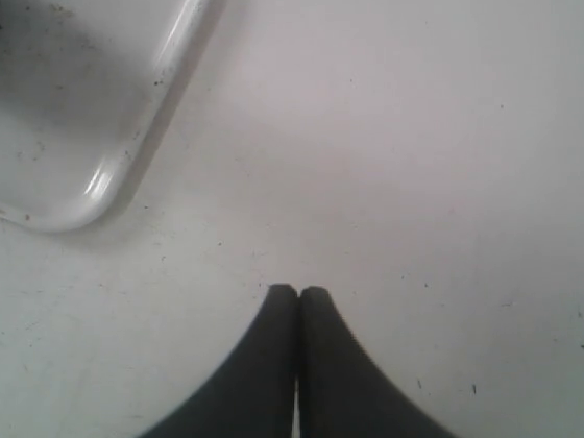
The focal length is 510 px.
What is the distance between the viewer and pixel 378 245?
30.9 cm

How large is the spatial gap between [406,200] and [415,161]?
0.027 metres

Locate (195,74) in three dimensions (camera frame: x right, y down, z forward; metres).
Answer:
(-0.058, -0.087, 0.306)

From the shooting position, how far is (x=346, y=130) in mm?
316

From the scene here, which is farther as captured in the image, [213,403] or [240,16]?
[240,16]

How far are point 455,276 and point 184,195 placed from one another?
0.555ft

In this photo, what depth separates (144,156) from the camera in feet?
0.967

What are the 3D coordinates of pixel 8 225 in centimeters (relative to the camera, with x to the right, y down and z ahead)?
(-15.1, 0.3, 27.9)

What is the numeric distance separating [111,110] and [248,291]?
0.130m

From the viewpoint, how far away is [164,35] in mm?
303

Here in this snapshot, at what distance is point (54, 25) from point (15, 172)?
0.088 m

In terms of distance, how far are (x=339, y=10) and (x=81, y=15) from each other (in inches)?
6.17

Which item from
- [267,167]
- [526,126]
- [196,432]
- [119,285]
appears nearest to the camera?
[196,432]

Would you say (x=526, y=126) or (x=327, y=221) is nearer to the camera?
(x=327, y=221)

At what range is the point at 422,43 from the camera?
0.333 metres

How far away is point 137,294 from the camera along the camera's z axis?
28.4 centimetres

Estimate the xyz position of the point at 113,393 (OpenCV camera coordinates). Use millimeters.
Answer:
(-93, 90, 276)

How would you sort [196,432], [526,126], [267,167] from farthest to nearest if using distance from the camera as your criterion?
[526,126], [267,167], [196,432]

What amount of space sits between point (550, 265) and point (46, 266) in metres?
0.296

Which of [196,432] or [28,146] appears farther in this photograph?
[28,146]

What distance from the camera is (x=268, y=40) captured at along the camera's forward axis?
0.317 metres

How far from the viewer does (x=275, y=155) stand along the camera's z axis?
307mm

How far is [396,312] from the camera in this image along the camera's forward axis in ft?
1.001
